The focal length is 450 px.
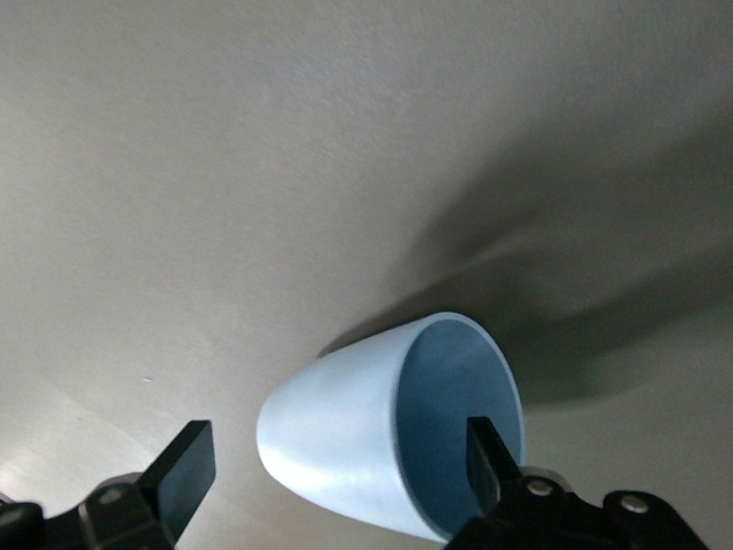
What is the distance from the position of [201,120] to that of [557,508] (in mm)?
174

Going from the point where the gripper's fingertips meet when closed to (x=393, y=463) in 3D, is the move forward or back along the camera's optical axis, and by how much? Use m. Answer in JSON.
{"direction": "back", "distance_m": 0.035}

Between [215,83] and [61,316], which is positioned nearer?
[215,83]

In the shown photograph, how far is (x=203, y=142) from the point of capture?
0.591ft

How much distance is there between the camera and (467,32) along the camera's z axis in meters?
0.122

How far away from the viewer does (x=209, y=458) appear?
0.150m

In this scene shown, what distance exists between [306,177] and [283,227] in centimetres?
2.9

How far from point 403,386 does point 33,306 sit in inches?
11.91

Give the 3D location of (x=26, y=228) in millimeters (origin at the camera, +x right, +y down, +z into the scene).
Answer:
(-212, -32, 272)

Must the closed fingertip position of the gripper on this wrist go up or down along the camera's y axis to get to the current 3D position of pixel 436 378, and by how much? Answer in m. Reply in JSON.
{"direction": "up", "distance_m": 0.019}

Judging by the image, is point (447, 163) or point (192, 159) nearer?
point (447, 163)

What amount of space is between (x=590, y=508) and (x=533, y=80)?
11.2 centimetres

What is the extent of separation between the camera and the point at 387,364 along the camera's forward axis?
146 mm

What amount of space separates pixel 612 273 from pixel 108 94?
20.8cm

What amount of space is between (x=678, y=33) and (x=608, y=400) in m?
0.134

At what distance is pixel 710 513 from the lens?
19.8 cm

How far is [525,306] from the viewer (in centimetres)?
16.8

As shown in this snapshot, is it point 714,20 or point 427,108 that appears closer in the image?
point 714,20

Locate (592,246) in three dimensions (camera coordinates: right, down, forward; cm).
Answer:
(7.3, -1.1, 14.5)

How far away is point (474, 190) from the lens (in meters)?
0.148

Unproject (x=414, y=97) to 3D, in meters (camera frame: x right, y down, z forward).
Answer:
(0.014, -0.057, 0.138)

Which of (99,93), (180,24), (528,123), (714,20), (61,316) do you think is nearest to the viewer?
(714,20)

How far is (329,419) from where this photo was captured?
0.158 m

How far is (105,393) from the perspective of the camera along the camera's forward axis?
386 mm

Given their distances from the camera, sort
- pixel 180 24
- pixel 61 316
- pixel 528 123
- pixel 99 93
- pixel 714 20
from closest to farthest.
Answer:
1. pixel 714 20
2. pixel 528 123
3. pixel 180 24
4. pixel 99 93
5. pixel 61 316

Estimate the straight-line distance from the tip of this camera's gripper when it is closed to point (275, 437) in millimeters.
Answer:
39

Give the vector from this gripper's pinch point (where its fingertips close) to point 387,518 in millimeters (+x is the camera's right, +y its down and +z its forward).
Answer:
(16, 15, -22)
